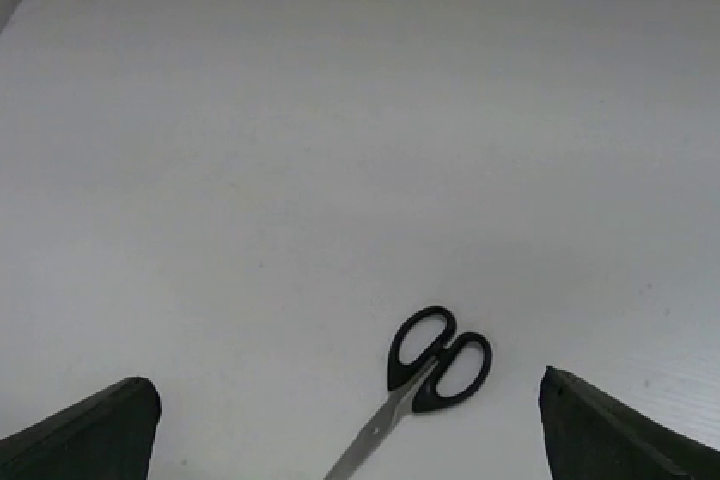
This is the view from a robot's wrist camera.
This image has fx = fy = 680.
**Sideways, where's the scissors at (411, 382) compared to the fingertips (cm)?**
right: 3.1cm

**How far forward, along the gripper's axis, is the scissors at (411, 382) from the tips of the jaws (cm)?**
14.8cm

